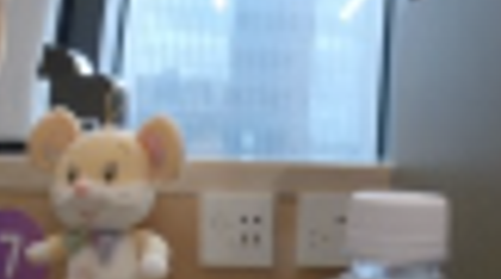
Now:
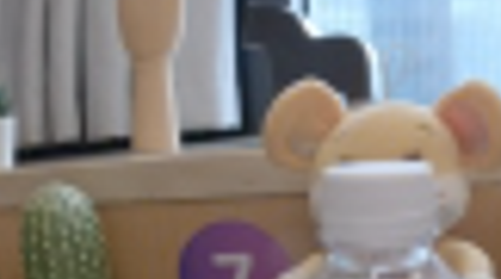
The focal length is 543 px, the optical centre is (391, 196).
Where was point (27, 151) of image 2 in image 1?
out of view
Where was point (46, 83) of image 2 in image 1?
out of view
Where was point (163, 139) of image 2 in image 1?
out of view
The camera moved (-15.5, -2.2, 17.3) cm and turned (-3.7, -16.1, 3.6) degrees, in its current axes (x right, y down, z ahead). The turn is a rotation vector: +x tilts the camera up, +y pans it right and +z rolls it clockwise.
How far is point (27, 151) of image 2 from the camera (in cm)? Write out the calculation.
Same point in image 1: out of view, so can't triangulate
Estimated depth ≈ 75.6 cm
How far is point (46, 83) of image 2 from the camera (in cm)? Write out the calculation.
Same point in image 1: out of view, so can't triangulate
Estimated depth ≈ 73.2 cm
